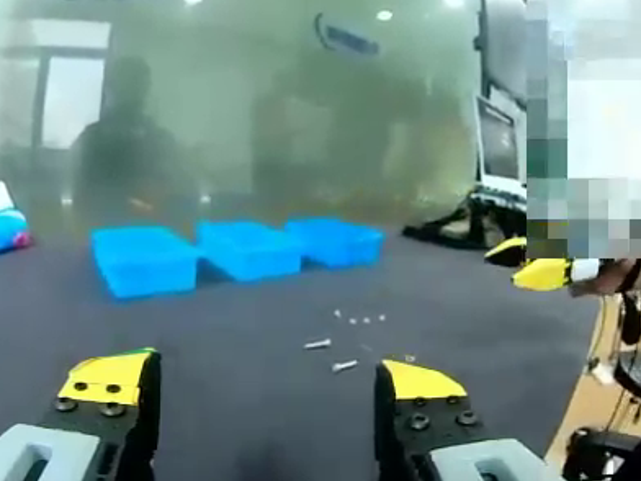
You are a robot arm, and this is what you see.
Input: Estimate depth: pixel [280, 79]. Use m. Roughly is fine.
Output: Its depth is about 0.75m.
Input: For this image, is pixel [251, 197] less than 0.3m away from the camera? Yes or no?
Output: No.
